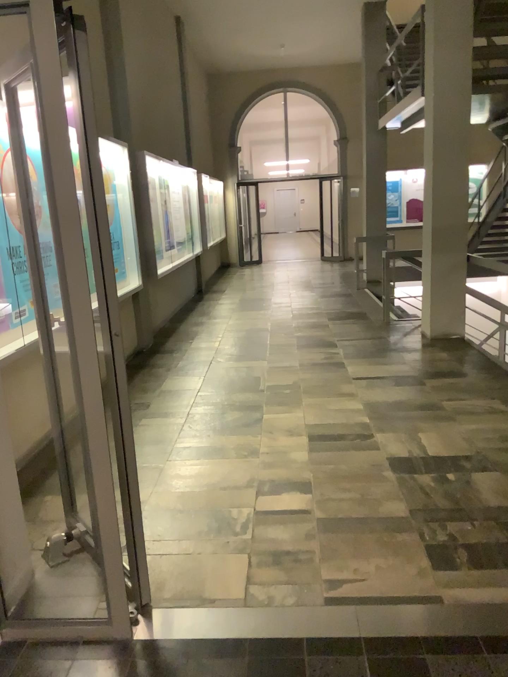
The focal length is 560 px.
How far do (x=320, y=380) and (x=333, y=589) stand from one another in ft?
8.84

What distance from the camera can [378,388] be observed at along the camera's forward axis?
14.9ft

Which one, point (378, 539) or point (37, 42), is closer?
point (37, 42)

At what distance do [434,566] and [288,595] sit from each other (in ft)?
2.05

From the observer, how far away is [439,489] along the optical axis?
2.92m

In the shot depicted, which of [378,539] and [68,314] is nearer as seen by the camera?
[68,314]

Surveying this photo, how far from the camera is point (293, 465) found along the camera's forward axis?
3297mm

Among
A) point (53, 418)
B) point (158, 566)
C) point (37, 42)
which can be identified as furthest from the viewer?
point (158, 566)

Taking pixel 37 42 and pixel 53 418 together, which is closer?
pixel 37 42

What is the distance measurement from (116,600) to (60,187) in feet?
4.83

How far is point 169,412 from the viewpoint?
4277 mm

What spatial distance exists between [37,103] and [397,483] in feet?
8.06

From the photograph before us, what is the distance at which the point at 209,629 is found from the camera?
2.01 metres

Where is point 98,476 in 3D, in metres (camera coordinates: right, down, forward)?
(-0.53, 0.50, 1.91)

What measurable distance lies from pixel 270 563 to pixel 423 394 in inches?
95.0

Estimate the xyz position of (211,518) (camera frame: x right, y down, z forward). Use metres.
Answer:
(-0.20, 0.93, 2.78)

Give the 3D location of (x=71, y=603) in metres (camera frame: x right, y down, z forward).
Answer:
(-0.71, 1.06, 2.18)

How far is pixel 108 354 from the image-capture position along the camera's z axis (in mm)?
1942

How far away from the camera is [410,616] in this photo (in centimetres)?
204

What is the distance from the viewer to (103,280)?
1.89m

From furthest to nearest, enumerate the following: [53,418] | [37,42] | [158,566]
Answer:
[158,566]
[53,418]
[37,42]

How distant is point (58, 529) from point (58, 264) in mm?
1354

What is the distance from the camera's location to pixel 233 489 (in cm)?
306
